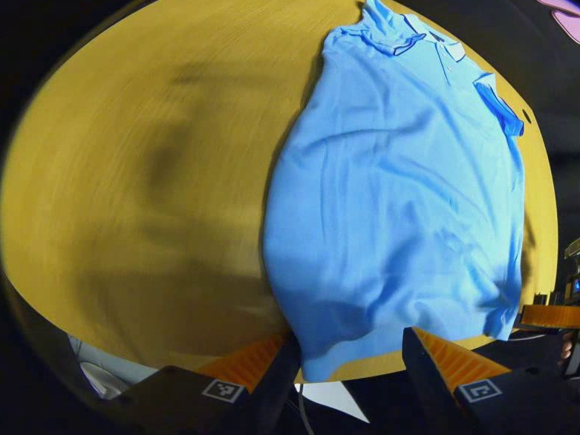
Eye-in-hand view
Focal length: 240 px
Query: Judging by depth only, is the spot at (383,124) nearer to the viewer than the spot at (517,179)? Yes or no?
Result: Yes
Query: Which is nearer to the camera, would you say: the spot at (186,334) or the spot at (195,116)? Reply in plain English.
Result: It looks like the spot at (186,334) is nearer.
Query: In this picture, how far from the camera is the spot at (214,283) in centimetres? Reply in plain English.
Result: 13.9cm, roughly.
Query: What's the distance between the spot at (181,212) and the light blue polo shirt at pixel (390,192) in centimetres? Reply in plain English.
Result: Somewhere around 15.1cm.
